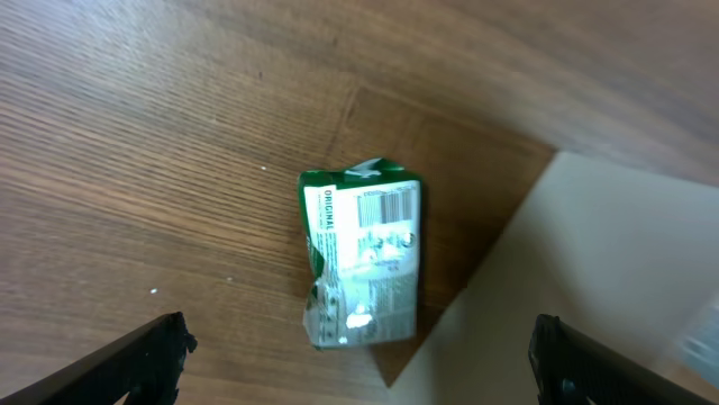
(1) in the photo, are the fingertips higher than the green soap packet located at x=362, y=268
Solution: No
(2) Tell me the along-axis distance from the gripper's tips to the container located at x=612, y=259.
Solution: About 0.054 metres
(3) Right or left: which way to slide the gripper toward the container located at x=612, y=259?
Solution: Right
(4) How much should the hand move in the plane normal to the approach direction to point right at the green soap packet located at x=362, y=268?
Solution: 0.002 metres to the right / 0.030 metres down
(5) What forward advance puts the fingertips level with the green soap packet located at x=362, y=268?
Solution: About 0.069 metres
